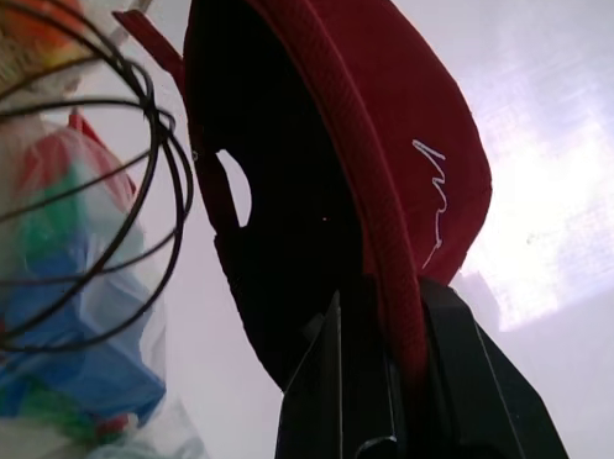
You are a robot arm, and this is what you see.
- Estimate the distance between the camera and the spot at pixel x=153, y=381. Give it in mm. No need to be exact.
- Maybe 459mm.
- what depth is the dark red fabric baseball cap near x=346, y=167 at
Give it in mm. No need to be exact.
- 74mm or so.
- Relative to the camera, is the spot at pixel x=389, y=289 nearer than the spot at pixel x=4, y=389? (Y/N)
- Y
